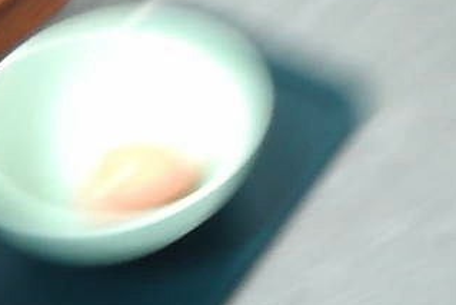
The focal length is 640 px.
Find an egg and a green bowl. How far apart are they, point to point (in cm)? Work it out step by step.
Egg: pixel (139, 178), depth ≈ 34.1 cm
Green bowl: pixel (110, 78), depth ≈ 34.3 cm
Offset in the image plane ≈ 5.5 cm
Depth offset = 34.3 − 34.1 = 0.2 cm
Total distance = √(offset in the image plane² + depth offset²) = √(5.5² + 0.2²) = 5.5 cm
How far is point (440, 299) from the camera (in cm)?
31.9
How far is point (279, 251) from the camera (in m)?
0.333
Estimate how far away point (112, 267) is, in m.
0.320
